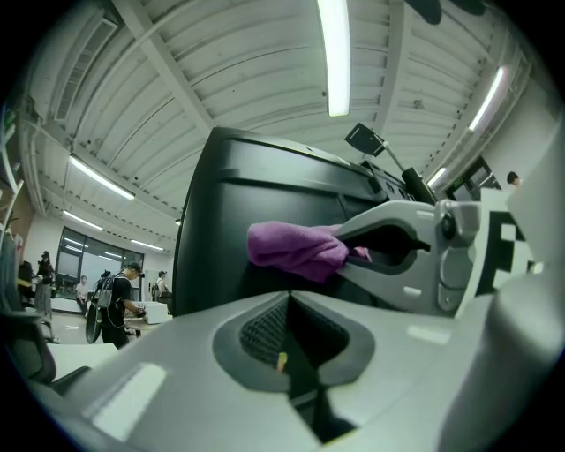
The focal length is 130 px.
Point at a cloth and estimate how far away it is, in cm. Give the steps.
Location: (311, 253)
Endpoints: (247, 249), (348, 254)
Size in the image = sqrt((348 - 247)^2 + (254 - 249)^2) = 101 px
Real size: about 10.1 cm
Distance from the camera = focal length * real size / size in the image = 130 * 10.1 / 101 = 13.0 cm
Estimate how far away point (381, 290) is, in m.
0.09
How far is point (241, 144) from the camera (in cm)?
25.5
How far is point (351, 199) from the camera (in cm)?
29.9
